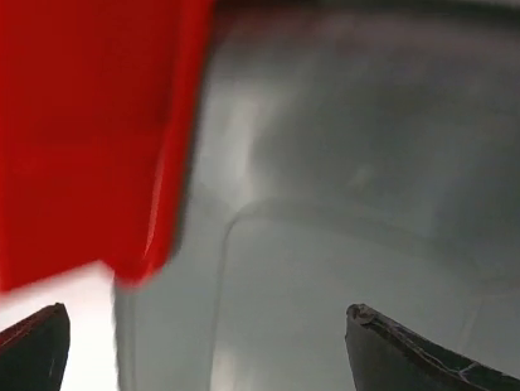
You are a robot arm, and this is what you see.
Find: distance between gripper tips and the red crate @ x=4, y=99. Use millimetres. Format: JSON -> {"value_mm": 86}
